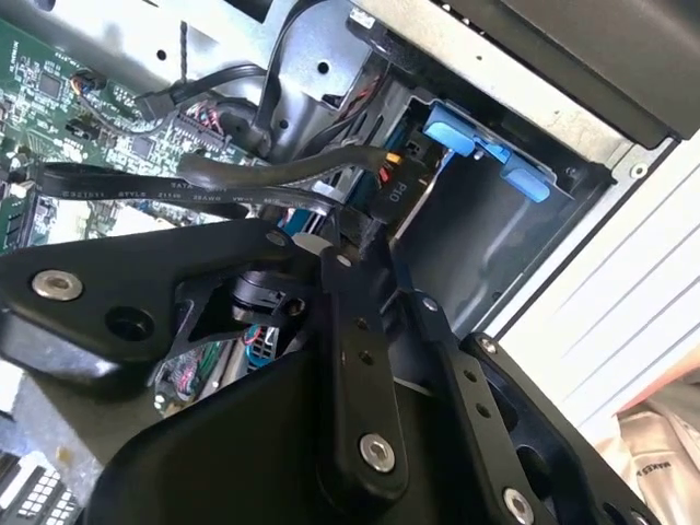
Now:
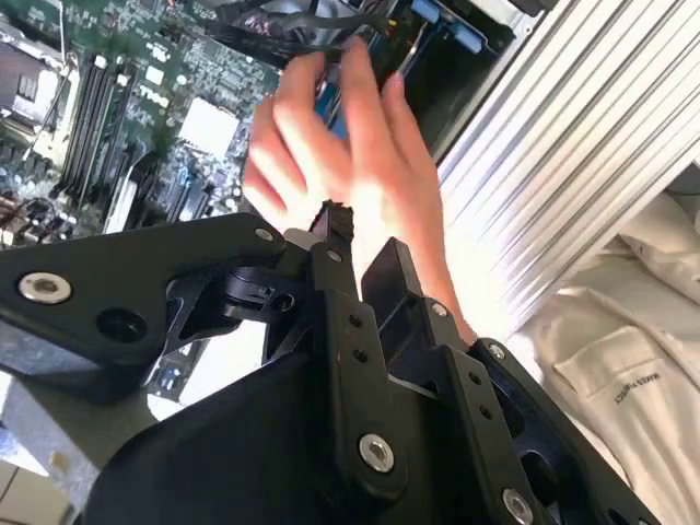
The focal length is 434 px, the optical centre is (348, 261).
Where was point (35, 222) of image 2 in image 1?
out of view
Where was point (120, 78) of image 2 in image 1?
[15, 188]
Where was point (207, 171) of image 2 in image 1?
hidden
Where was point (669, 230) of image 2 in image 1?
out of view
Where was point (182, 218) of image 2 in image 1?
hidden
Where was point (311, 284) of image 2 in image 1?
on the gripper
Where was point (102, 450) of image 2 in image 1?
on the gripper
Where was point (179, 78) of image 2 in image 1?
hidden
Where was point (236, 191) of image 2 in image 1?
hidden
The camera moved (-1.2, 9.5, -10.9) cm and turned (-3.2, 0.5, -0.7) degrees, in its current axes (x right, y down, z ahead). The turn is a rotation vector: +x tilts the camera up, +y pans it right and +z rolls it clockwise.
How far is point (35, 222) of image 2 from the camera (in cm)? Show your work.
Match in image 1: out of view, so can't triangulate
Depth ≈ 44.7 cm
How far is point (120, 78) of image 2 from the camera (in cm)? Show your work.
Match in image 1: (15, 188)
Lens distortion: small
With the camera's turn undone = (15, 188) rotated by (3.2, -0.5, 0.7) degrees = (6, 158)
Parallax in x = 6 − 120 = -114 px
Pixels from centre = 6 − 348 = -342 px
Depth = (focal length × move right − pixels from centre × move ahead) ÷ parallax = (434 × (-1.2) − (-342) × (-10.9)) ÷ (-114) = (-520.8 − 3727.8) ÷ (-114) = -4248.6 ÷ (-114) = 37.3 cm
